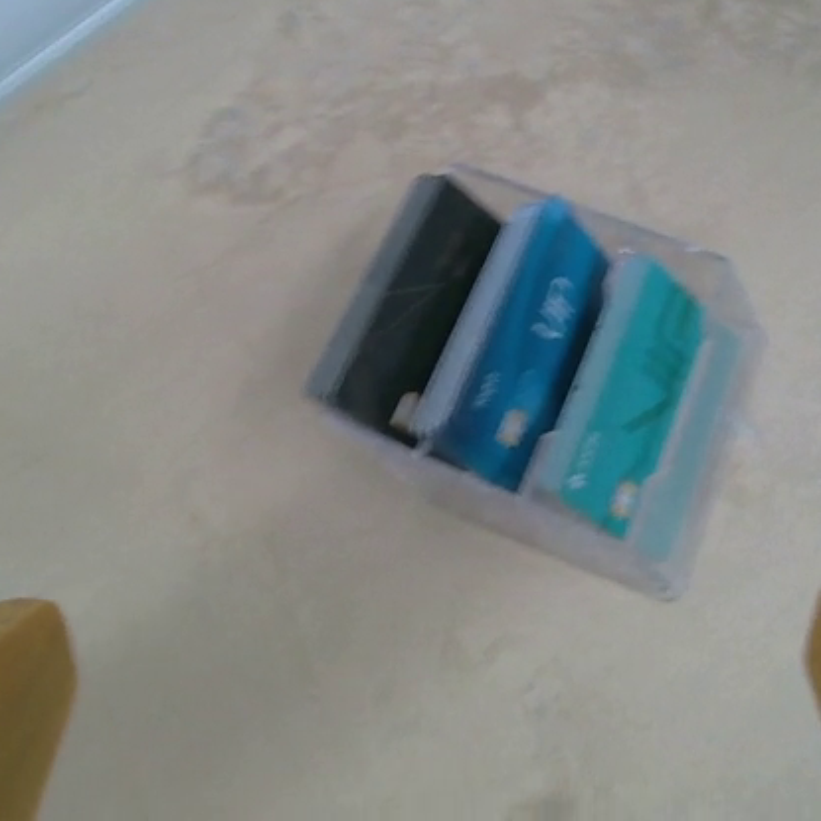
- Along the approach direction, how far must the gripper still advance to reach the teal-green credit card @ x=602, y=456 (cm)?
= 13.0
- Does the teal-green credit card @ x=602, y=456 appear on the left or right relative to the tool tip?
= right
